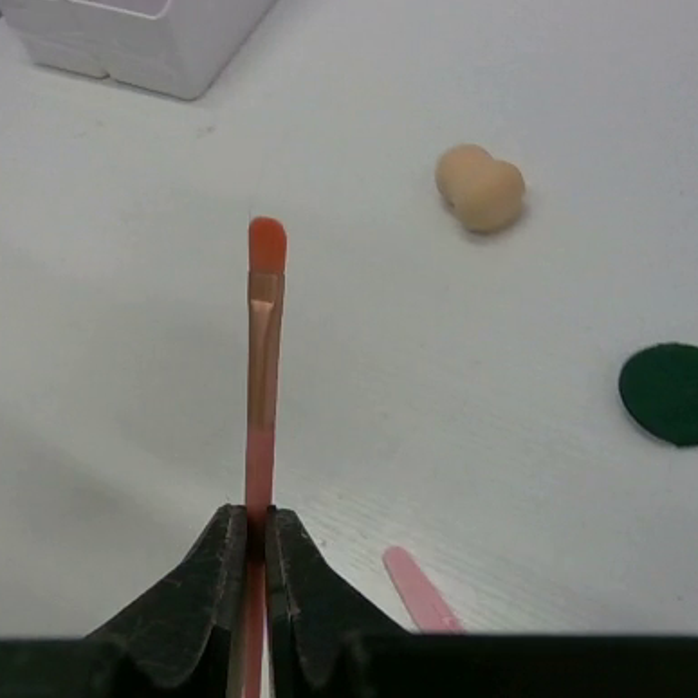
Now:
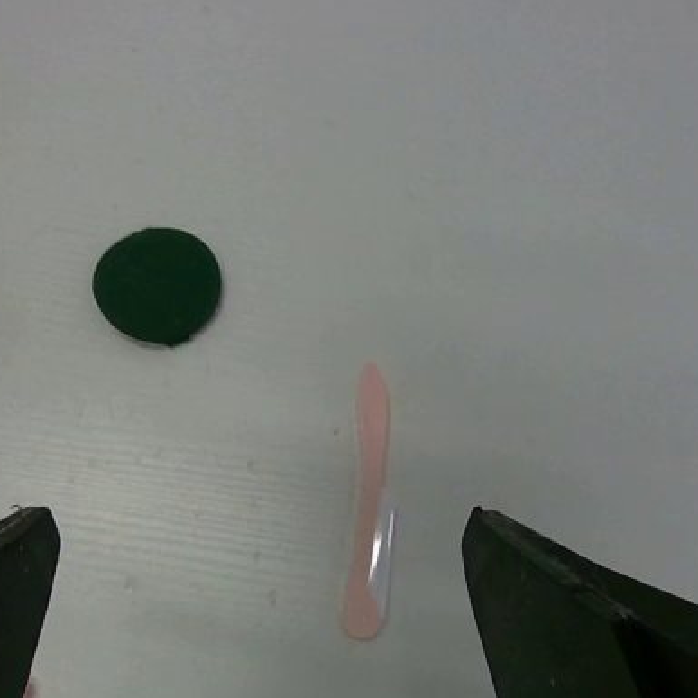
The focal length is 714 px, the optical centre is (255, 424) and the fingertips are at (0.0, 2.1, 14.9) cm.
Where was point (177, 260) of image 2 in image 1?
out of view
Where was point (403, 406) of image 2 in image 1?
out of view
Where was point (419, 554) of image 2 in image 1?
out of view
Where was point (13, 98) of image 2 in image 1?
[564, 218]
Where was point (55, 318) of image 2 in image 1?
[574, 399]
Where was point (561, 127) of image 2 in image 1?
out of view
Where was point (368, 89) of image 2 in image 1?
out of view
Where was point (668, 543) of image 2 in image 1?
out of view
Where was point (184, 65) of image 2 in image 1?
out of view
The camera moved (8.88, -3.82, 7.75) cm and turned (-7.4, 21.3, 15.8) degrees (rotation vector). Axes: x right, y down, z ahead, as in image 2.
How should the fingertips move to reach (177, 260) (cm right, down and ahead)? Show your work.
In image 1: out of view, so can't triangulate
Depth by eye ≈ 29.1 cm
Right of the camera = (x - centre x) × depth / focal length = (177 - 255) × 29.1 / 714 = -3.2 cm
Down from the camera = (y - centre y) × depth / focal length = (260 - 424) × 29.1 / 714 = -6.7 cm
From the fingertips = (right, down, depth) - fingertips = (-3.2, -6.7, 29.1) - (0.0, 2.1, 14.9) = (-3.2, -8.8, 14.2) cm
If I closed now, would that point be between the fingertips? no
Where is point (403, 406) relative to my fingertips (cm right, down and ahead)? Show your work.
In image 1: out of view, so can't triangulate
Depth by eye ≈ 28.0 cm
Right of the camera = (x - centre x) × depth / focal length = (403 - 255) × 28.0 / 714 = 5.8 cm
Down from the camera = (y - centre y) × depth / focal length = (406 - 424) × 28.0 / 714 = -0.7 cm
From the fingertips = (right, down, depth) - fingertips = (5.8, -0.7, 28.0) - (0.0, 2.1, 14.9) = (5.8, -2.8, 13.1) cm
If I closed now, would that point be between the fingertips? no
